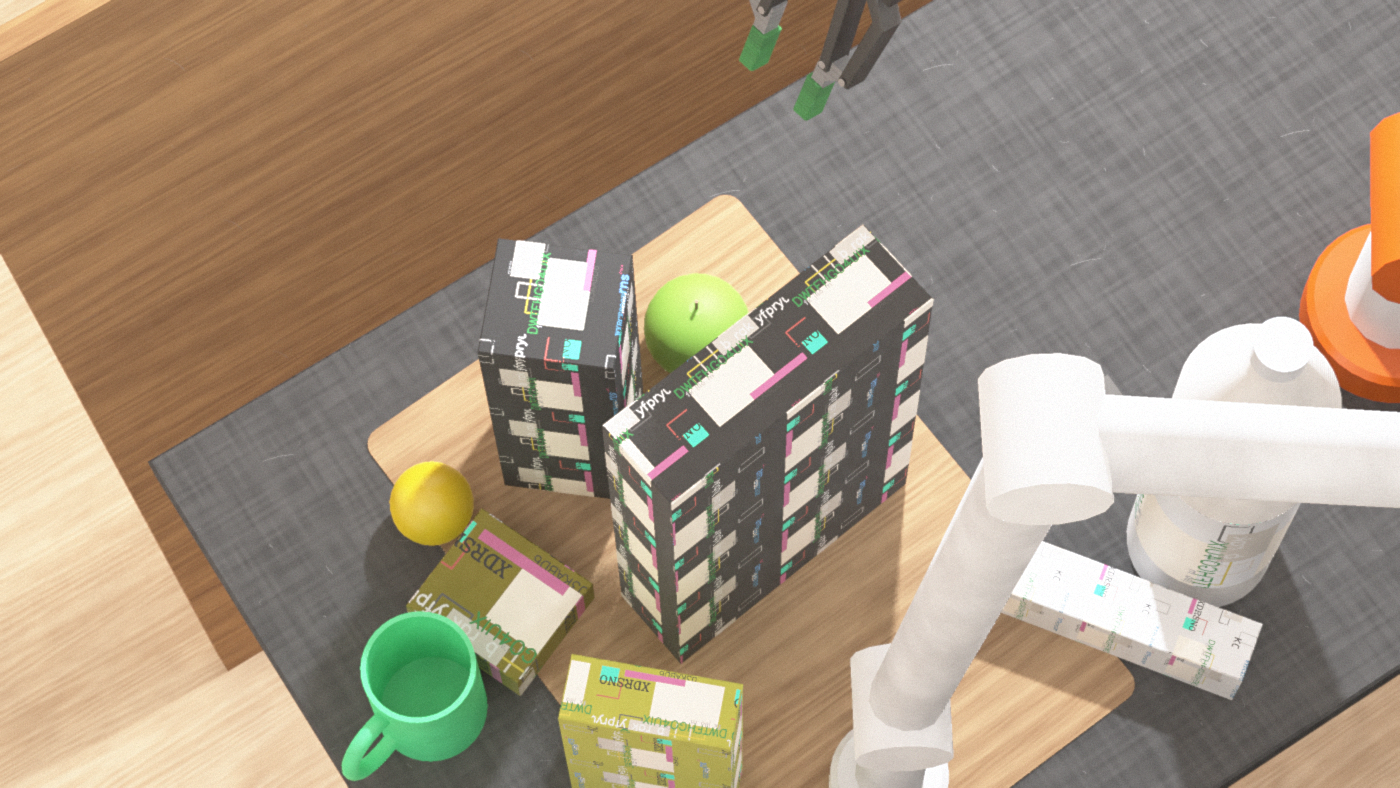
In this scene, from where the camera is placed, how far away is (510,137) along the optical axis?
7.212ft

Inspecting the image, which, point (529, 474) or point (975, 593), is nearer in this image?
point (975, 593)

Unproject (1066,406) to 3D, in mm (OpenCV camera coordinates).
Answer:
(149, 5, 1268)

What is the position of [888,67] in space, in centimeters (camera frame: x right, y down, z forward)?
(12.1, -21.0, 200.3)

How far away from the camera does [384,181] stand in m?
2.141

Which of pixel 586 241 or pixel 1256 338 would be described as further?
pixel 586 241

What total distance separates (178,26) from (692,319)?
0.349 meters

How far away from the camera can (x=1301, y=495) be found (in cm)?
130.0

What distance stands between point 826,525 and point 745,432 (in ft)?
0.821

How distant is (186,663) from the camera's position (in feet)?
9.105

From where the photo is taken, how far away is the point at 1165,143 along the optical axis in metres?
1.981

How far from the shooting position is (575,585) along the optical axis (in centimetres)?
184.6

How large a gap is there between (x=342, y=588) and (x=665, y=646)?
0.653ft

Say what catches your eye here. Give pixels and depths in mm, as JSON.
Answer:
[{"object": "mug", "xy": [418, 693], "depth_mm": 1850}]

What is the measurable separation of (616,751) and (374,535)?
10.47 inches

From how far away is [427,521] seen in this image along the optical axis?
184.7 centimetres

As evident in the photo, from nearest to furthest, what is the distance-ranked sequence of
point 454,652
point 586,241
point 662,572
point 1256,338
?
point 1256,338
point 662,572
point 454,652
point 586,241

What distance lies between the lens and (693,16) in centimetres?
220.7
